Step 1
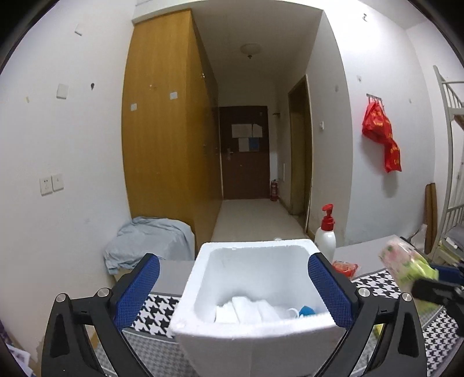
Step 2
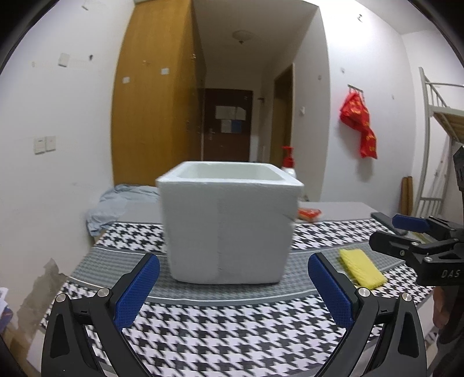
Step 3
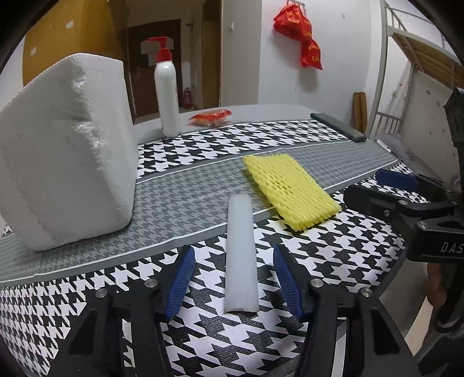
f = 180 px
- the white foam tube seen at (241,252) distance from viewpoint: 0.13m
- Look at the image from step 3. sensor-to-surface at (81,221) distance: 0.12m
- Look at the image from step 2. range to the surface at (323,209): 0.57m
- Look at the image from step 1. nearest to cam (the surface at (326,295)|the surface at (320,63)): the surface at (326,295)
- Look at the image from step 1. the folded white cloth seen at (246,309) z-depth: 0.28m
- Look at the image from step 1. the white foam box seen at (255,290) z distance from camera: 0.29m
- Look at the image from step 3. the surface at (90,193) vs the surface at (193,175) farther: the surface at (193,175)
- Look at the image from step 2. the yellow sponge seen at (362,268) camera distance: 0.26m
